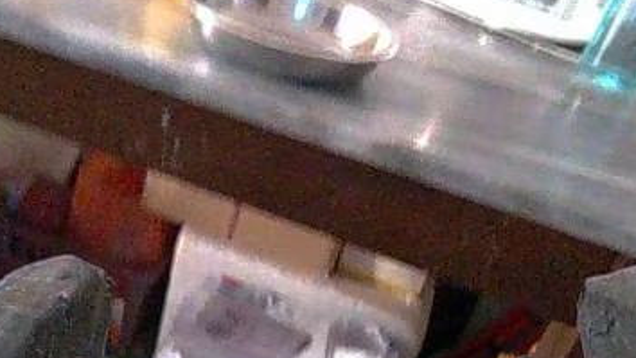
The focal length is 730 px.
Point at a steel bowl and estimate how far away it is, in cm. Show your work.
Pixel: (315, 33)
Opposite edges: (192, 14), (396, 48)
Span in the image = sqrt((396 - 192)^2 + (48 - 14)^2) = 207 px
True span ≈ 14.4 cm
Distance from the camera = focal length * true span / span in the image = 730 * 14.4 / 207 = 50.8 cm
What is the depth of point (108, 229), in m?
1.14
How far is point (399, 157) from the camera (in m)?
0.45
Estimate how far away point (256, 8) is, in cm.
55.7
